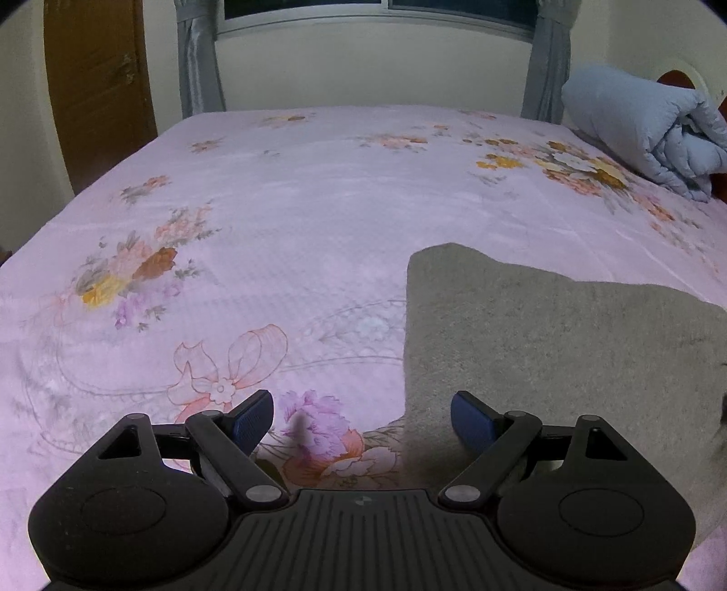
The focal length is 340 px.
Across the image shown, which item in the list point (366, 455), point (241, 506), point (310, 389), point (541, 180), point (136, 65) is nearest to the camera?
point (241, 506)

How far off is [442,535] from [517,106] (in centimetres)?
196.7

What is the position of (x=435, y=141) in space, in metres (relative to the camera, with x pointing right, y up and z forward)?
(0.160, 0.384, 0.670)

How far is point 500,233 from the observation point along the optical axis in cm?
38.8

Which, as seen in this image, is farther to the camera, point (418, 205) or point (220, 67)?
point (220, 67)

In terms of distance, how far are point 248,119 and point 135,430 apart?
113.6 centimetres

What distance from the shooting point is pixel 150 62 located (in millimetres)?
1150

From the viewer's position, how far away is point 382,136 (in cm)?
69.9

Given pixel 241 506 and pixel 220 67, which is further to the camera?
pixel 220 67

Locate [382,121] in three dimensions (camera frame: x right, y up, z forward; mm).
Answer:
(53, 528, 821)

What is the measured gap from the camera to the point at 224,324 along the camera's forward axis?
0.928 ft

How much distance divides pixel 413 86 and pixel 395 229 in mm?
1455

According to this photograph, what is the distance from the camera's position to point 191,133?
0.834m

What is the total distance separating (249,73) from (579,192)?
5.245 ft

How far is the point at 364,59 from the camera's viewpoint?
130.8 centimetres

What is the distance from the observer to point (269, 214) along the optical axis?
434 millimetres

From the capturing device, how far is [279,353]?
254mm

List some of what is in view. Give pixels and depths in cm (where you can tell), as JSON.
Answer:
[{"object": "pink flowered bedsheet", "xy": [317, 204], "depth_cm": 44.6}, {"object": "brown door", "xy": [100, 91]}, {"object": "rolled light-blue quilt", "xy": [636, 122]}]
